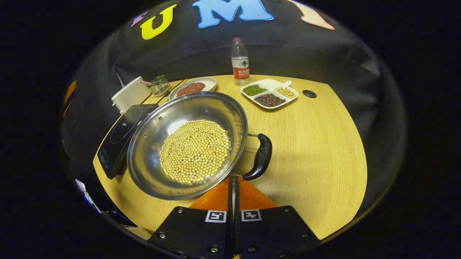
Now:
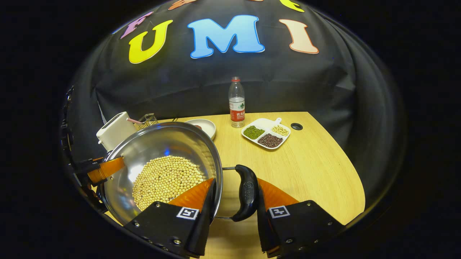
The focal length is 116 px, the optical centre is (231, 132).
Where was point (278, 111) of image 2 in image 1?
[293, 77]
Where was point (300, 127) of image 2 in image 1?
[313, 95]
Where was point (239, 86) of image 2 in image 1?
[241, 46]
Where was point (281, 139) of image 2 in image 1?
[283, 101]
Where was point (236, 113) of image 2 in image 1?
[238, 70]
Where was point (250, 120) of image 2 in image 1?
[255, 80]
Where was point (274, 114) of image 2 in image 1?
[286, 78]
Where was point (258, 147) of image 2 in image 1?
[254, 105]
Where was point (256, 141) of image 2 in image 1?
[253, 98]
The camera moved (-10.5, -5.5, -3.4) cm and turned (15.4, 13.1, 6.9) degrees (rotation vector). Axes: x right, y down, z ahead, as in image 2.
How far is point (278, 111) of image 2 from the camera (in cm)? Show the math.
In image 1: (293, 77)
Lens distortion: too large to triangulate
Depth ~ 57.3 cm
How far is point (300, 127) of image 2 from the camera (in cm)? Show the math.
In image 1: (313, 95)
Lens distortion: too large to triangulate
Depth ~ 43.8 cm
